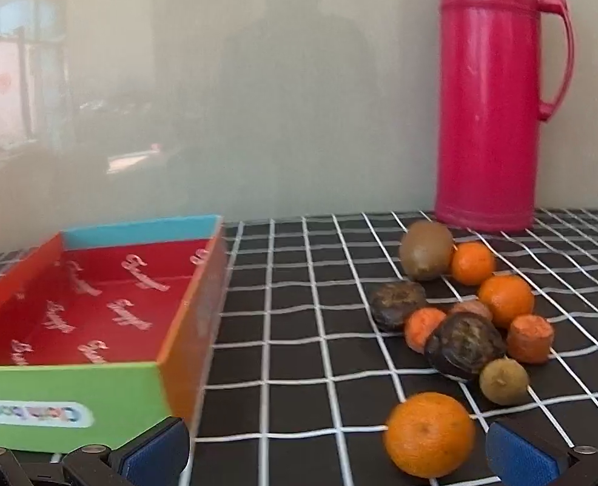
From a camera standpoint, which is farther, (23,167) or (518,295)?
(23,167)

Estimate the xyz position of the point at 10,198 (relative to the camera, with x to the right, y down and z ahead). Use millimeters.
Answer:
(-439, -84, 590)

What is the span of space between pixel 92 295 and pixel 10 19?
0.47 meters

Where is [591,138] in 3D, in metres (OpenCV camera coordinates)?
(0.450, -0.183, 0.596)

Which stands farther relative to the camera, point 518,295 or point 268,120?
point 268,120

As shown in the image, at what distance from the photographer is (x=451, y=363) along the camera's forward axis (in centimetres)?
24.0

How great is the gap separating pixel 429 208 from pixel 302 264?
0.27 metres

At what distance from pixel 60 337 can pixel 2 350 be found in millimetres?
52

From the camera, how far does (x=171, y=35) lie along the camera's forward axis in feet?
1.78

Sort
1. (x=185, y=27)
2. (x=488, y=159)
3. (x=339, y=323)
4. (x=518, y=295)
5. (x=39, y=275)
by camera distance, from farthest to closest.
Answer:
(x=185, y=27) > (x=488, y=159) > (x=39, y=275) > (x=339, y=323) > (x=518, y=295)

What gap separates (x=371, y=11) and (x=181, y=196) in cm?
35.5

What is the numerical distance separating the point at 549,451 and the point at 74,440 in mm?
211

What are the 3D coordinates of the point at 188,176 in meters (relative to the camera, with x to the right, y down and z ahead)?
(-0.150, -0.093, 0.601)

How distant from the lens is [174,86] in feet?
1.85

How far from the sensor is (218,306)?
1.113 ft

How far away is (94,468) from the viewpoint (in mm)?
80

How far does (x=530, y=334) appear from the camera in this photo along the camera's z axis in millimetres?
253

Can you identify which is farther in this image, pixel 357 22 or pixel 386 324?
pixel 357 22

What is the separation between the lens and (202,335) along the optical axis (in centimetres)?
27.2

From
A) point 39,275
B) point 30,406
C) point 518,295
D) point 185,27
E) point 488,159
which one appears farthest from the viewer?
point 185,27

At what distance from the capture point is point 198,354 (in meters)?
0.26

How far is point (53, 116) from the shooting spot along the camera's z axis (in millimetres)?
562

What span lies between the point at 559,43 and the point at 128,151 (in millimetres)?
636
